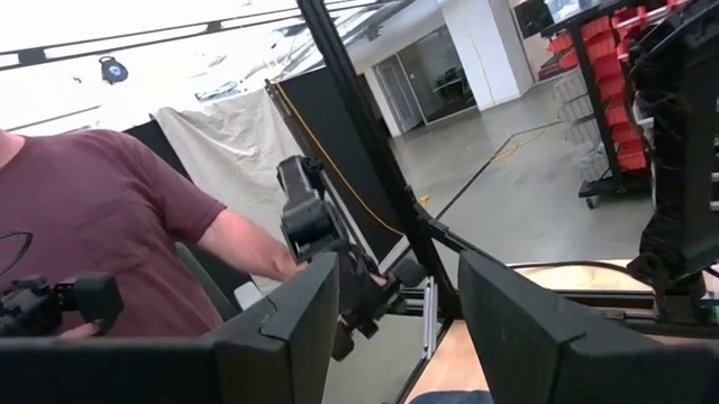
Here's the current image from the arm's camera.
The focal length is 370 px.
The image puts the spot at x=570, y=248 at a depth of 7.3 feet.
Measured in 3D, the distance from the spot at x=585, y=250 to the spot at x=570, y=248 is 0.3 feet.
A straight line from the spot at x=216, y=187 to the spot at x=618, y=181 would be 8.7 feet long.
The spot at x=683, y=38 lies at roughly 1.0 feet from the camera.
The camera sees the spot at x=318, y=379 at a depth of 0.3 feet.
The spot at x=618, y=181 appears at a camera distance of 8.0 feet.
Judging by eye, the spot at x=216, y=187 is 7.6 feet from the camera.
